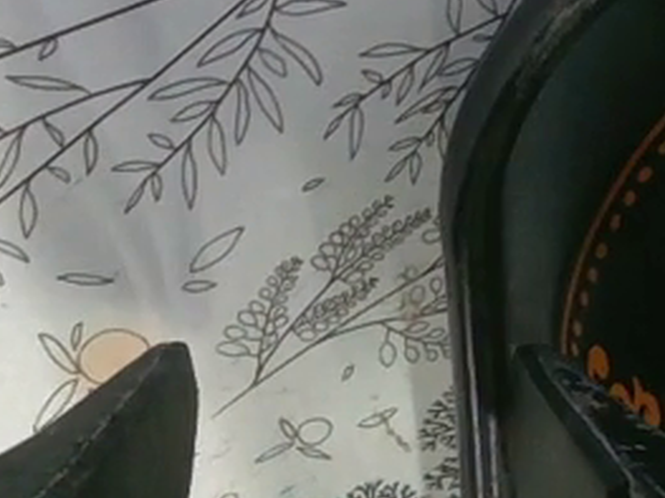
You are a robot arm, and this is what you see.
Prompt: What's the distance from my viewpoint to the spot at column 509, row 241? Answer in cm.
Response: about 14.2 centimeters

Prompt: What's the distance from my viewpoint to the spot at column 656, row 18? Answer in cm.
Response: about 14.2 centimeters

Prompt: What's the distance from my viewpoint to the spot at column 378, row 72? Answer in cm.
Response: about 14.6 centimeters

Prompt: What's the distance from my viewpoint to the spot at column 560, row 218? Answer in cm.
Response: about 15.1 centimeters

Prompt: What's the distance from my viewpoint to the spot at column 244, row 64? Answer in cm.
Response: about 14.0 centimeters

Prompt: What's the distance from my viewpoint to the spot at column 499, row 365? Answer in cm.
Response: about 14.6 centimeters

